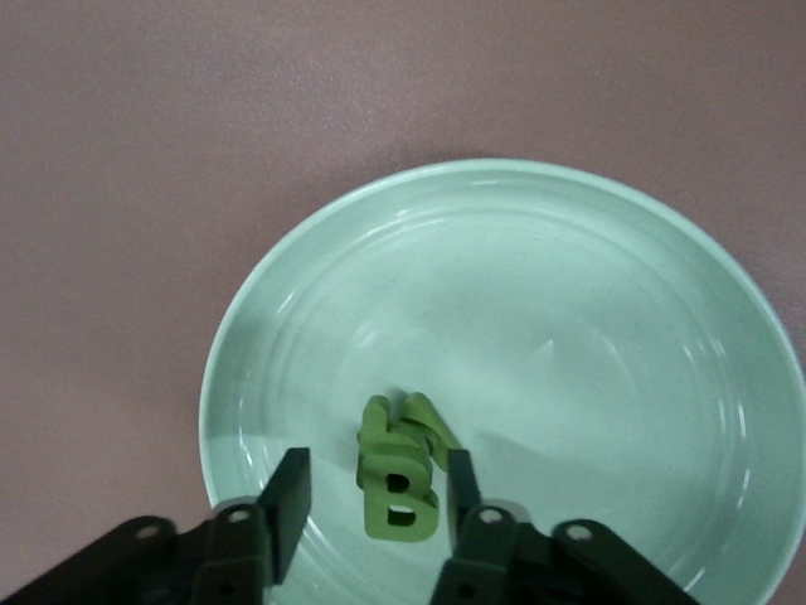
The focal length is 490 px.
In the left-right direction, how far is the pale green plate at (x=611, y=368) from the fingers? right by 8.2 centimeters
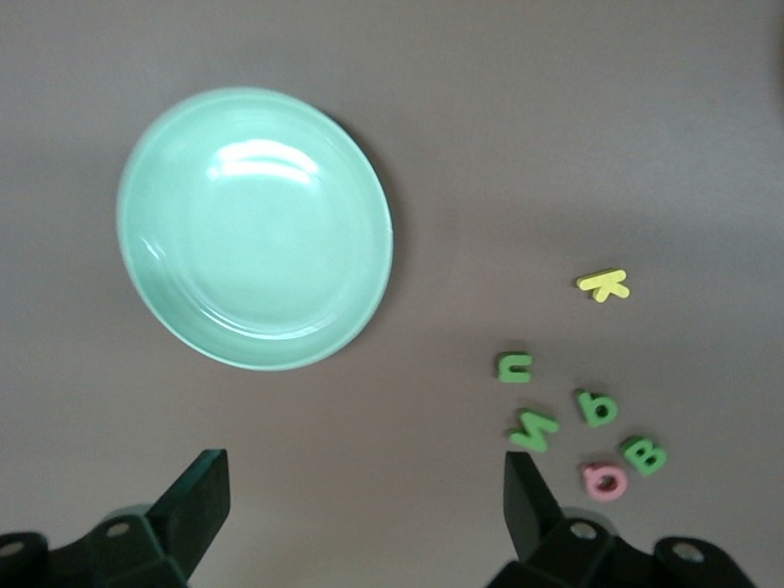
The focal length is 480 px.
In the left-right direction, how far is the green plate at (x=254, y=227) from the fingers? left by 9.7 centimeters
